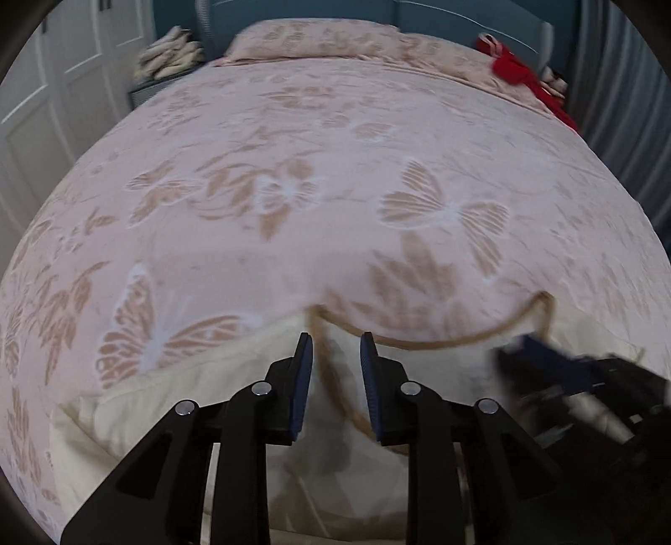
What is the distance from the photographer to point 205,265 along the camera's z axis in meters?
0.18

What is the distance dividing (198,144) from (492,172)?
0.40 m

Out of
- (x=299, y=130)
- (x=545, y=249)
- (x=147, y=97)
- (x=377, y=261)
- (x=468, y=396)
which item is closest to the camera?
(x=468, y=396)

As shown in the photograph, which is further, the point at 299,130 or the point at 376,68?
the point at 376,68

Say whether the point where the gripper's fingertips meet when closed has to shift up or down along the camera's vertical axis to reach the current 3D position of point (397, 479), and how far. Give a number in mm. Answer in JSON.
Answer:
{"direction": "down", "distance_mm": 79}

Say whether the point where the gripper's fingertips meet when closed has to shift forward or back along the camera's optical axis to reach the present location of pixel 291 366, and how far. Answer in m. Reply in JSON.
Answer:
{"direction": "back", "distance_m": 0.038}

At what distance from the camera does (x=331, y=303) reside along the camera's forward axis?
0.17m

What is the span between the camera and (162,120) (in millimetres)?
351

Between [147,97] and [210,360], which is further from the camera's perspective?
[147,97]

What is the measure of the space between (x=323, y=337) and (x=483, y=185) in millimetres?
255

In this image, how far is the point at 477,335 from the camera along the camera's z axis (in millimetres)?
156

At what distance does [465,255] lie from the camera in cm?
19.4

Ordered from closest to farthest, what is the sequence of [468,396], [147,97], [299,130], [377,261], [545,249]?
[468,396]
[377,261]
[545,249]
[299,130]
[147,97]

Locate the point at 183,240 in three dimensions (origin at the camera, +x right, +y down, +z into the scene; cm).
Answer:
(-12.7, -2.6, 18.9)

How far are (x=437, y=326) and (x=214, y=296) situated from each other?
0.502 feet

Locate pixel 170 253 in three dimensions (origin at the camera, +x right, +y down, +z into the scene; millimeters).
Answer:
(-136, -15, 181)

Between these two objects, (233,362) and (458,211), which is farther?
(458,211)

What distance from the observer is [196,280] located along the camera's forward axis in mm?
170

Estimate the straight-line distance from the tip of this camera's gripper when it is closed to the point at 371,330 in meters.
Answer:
0.04

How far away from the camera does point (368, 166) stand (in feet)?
0.84

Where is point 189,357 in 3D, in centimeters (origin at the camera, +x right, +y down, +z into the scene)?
(-9.1, 5.3, 13.6)

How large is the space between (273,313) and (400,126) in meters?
0.32

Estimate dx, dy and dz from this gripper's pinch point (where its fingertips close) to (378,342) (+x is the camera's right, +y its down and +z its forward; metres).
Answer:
(0.027, 0.008, 0.022)

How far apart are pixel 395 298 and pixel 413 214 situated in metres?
0.09

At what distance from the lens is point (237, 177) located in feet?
0.77

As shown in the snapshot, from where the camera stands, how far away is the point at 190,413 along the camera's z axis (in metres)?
0.06

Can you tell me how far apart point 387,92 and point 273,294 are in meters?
0.50
